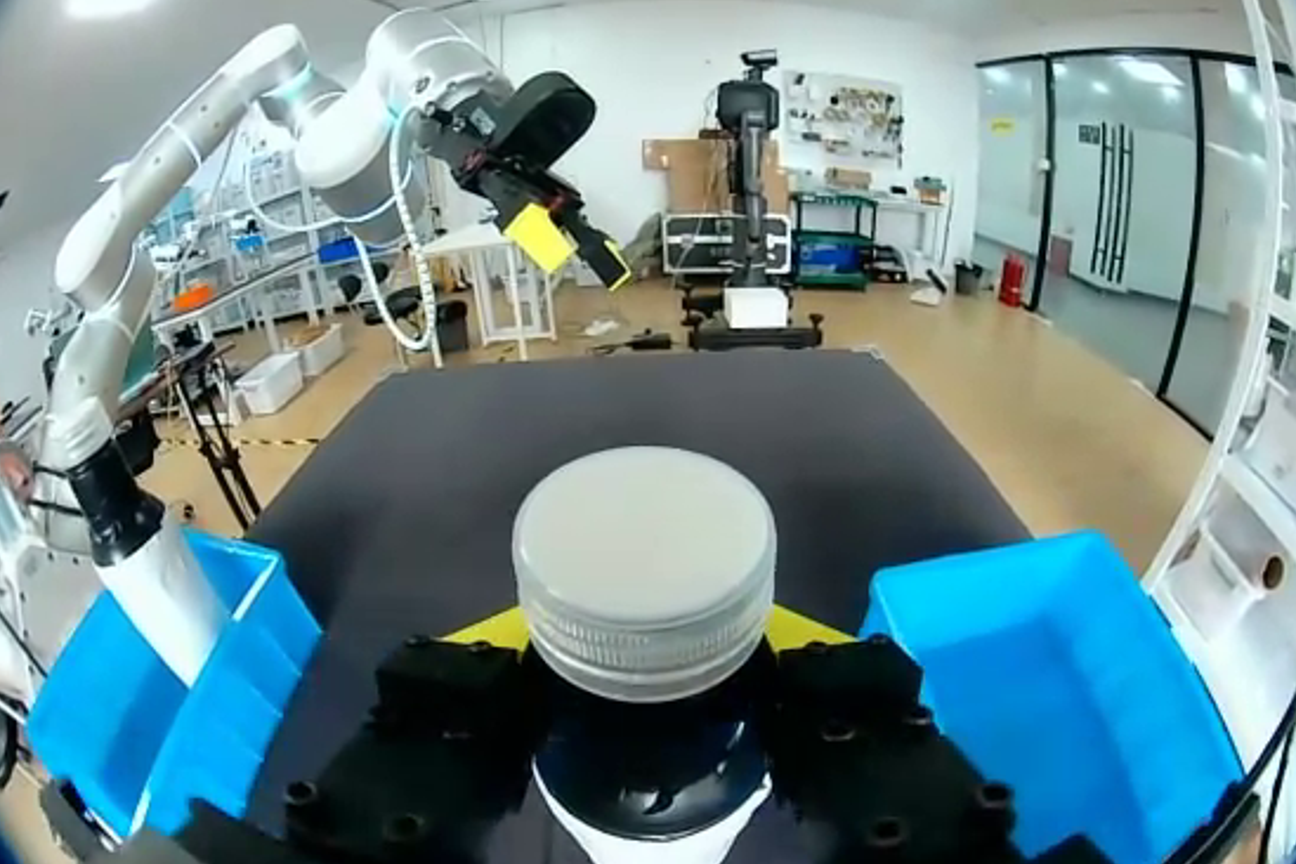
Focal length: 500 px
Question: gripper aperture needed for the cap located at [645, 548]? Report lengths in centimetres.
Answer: 3.9 cm

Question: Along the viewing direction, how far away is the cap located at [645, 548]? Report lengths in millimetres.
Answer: 73 mm

